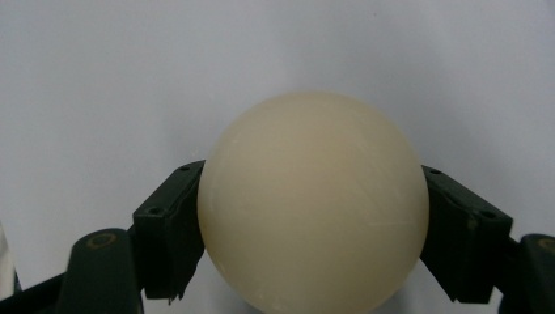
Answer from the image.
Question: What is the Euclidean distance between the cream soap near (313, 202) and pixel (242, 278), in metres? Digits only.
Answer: 0.027

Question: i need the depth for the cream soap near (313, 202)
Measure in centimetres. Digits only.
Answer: 6.8

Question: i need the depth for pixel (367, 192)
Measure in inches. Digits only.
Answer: 2.7

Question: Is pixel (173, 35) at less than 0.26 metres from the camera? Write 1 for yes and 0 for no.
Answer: 1

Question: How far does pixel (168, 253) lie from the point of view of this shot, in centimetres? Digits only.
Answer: 6.6

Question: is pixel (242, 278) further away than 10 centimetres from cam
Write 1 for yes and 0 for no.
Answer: 0

